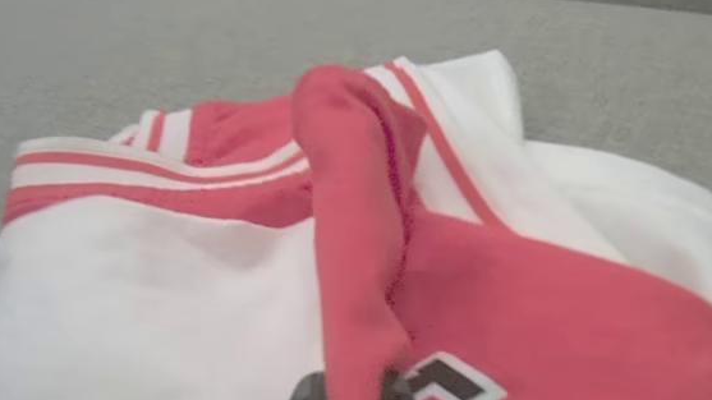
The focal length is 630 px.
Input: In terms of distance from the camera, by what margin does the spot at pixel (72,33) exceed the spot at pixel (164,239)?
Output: 19.2 cm
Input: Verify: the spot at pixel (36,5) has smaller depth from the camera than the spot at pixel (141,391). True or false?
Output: false
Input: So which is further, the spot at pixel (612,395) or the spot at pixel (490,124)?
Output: the spot at pixel (490,124)
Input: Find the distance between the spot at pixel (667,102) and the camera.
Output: 20.3 cm
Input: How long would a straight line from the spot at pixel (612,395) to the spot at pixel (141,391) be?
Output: 8.0 cm
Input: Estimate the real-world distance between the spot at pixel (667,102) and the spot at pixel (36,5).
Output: 34.1 cm
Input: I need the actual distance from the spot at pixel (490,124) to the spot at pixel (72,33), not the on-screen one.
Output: 24.6 cm
